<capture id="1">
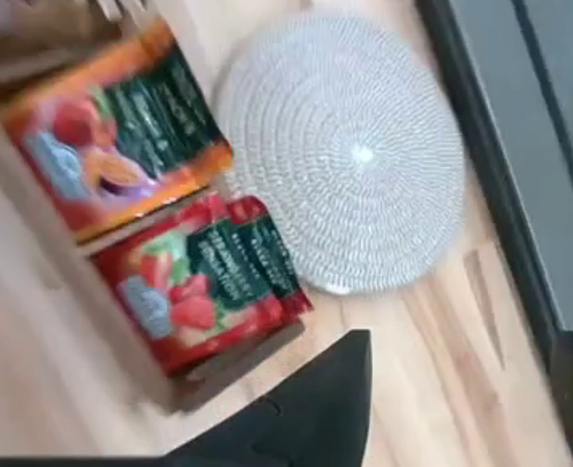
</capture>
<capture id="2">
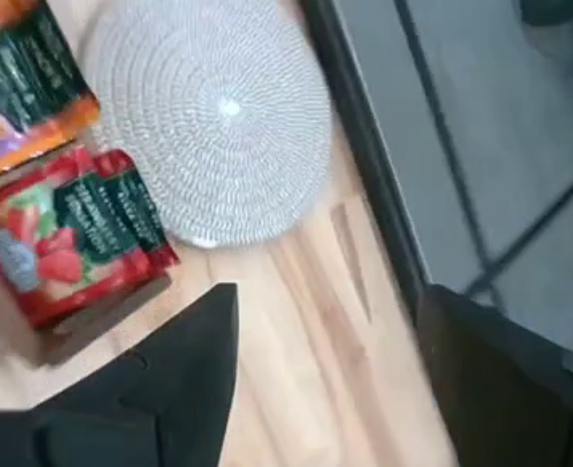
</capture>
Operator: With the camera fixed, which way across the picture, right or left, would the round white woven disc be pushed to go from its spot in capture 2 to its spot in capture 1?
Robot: right
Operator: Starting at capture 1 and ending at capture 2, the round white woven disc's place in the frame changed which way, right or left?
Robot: left
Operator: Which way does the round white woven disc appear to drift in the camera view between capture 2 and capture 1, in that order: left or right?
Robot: right
